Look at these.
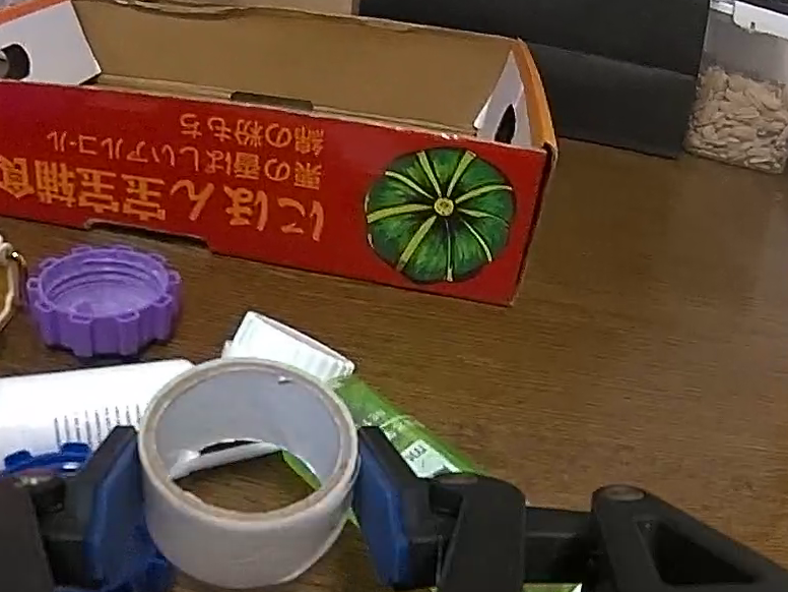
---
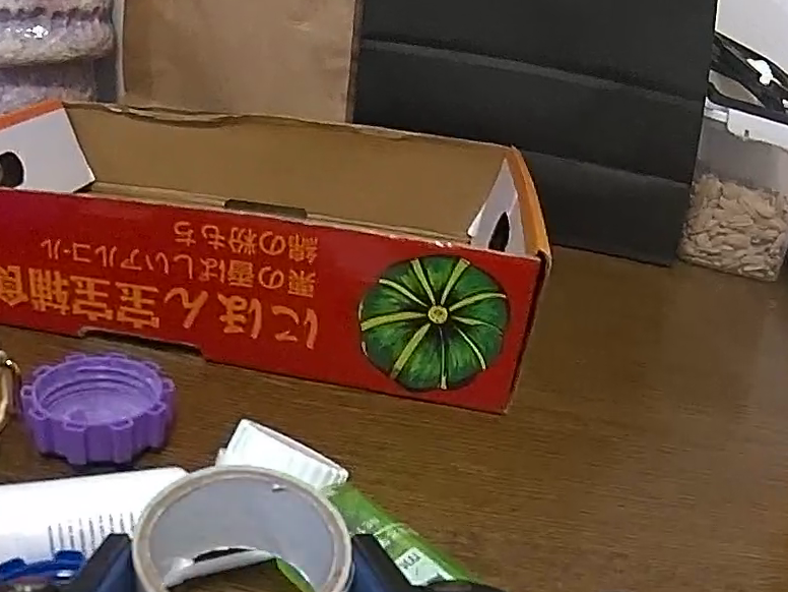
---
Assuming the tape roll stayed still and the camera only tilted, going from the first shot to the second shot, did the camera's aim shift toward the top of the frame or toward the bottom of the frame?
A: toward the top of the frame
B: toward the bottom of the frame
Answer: A
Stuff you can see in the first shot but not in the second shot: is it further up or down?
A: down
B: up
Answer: A
